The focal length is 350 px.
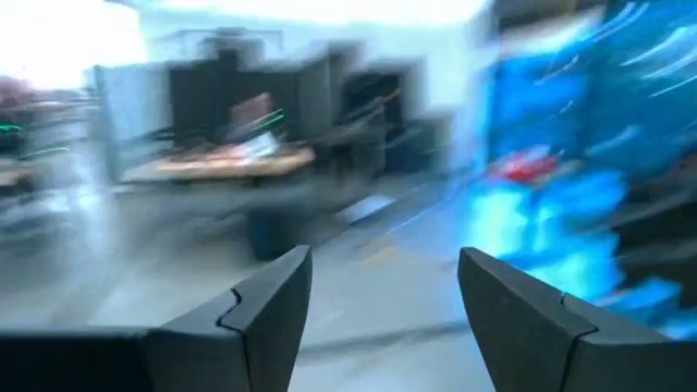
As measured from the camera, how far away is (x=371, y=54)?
3298 mm

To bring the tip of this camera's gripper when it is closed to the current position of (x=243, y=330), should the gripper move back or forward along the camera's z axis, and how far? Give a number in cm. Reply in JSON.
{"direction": "back", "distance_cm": 5.1}

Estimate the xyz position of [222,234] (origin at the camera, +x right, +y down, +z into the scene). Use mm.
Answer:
(-1061, 289, 2898)

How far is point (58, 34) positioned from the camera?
115.84 inches

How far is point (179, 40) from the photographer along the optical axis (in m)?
3.274

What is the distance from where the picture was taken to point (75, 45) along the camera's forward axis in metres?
3.007

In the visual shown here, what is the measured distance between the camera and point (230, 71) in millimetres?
2779

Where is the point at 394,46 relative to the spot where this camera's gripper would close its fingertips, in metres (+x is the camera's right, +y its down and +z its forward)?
(0.393, -1.451, 3.171)

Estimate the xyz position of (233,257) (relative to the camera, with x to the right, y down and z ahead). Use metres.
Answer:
(-0.859, 0.422, 2.562)

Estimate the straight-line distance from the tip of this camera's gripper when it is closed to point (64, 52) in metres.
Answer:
3.990

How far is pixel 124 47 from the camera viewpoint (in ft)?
10.402

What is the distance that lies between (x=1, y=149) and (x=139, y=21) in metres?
1.569

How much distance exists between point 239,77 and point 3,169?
2.050 meters

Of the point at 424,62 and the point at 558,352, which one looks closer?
the point at 558,352

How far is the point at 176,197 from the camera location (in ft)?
11.321

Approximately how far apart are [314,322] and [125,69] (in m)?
2.862

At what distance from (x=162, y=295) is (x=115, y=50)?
239.6 cm

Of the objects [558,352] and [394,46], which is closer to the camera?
[558,352]

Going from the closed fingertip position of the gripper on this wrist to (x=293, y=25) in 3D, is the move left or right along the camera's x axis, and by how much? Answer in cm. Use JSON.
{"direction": "left", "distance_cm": 55.1}

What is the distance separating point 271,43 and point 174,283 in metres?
2.293

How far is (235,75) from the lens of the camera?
2.790 metres

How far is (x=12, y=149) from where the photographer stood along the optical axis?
2855mm

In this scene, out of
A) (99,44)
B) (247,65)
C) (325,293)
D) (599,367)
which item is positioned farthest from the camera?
(99,44)

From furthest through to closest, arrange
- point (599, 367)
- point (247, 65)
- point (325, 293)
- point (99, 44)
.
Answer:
point (99, 44)
point (247, 65)
point (325, 293)
point (599, 367)

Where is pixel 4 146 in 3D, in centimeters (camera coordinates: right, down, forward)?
(-281.1, -43.1, 283.2)

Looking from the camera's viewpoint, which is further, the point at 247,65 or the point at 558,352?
the point at 247,65

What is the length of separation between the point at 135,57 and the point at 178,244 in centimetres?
185.3
